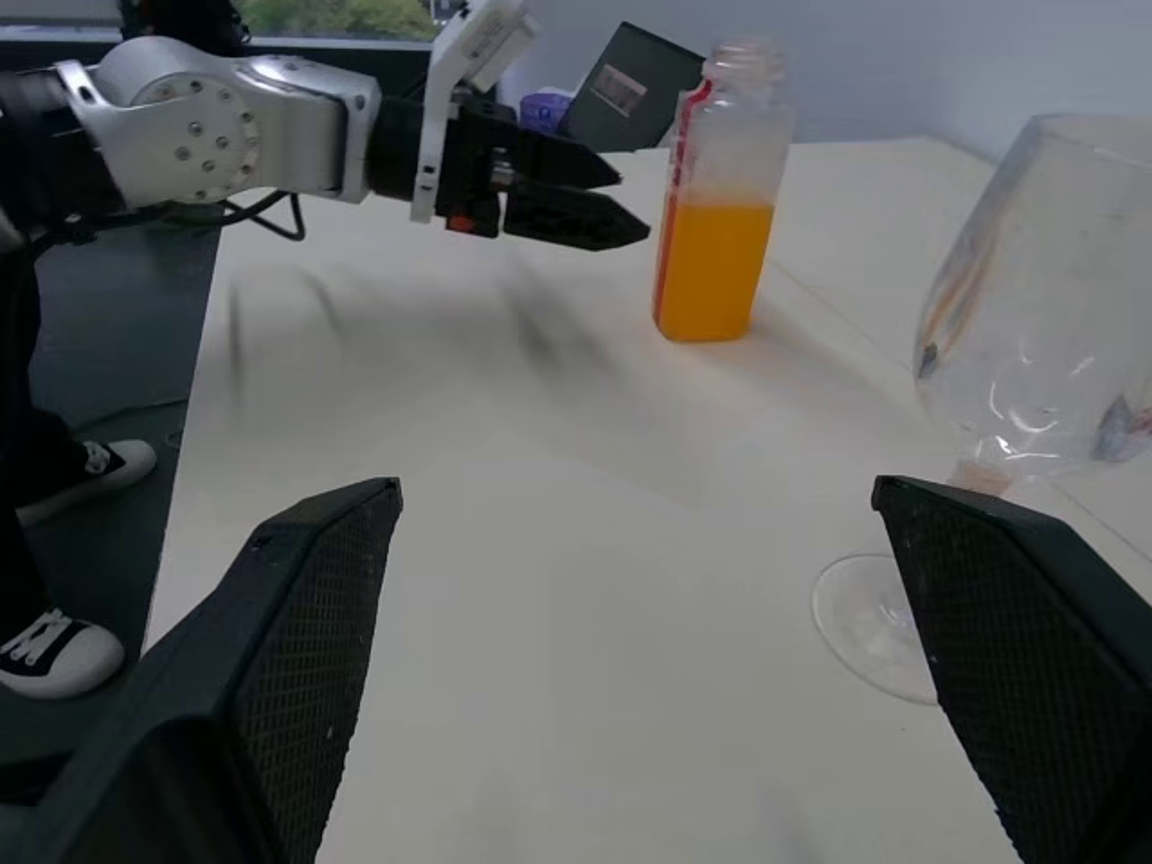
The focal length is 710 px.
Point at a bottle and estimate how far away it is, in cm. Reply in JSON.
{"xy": [733, 126], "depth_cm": 35.2}
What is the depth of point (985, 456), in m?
0.19
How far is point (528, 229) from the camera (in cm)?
37.5
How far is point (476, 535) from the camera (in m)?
0.29
